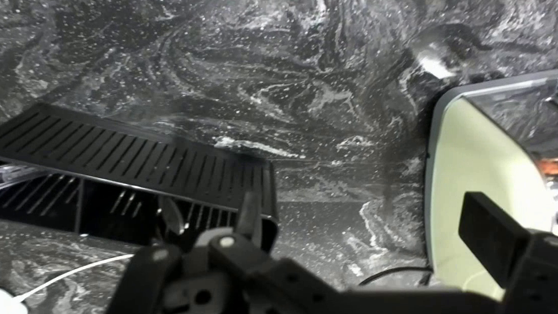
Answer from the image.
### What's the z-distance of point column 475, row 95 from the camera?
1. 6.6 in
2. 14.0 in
2. 14.0 in

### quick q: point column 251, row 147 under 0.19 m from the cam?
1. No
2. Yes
1. No

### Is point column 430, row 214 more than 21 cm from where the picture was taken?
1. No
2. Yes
2. Yes

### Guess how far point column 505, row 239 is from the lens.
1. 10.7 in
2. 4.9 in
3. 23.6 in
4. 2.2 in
2. 4.9 in

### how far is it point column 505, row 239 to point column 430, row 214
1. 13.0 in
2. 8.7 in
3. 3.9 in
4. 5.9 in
1. 13.0 in

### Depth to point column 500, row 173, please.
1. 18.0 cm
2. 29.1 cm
2. 29.1 cm

